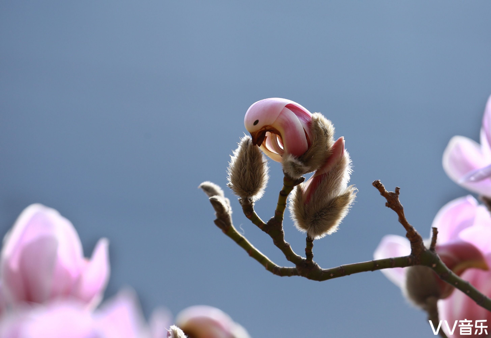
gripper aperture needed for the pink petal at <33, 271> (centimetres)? About 3.4 cm
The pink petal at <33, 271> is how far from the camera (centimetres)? About 40.0 cm
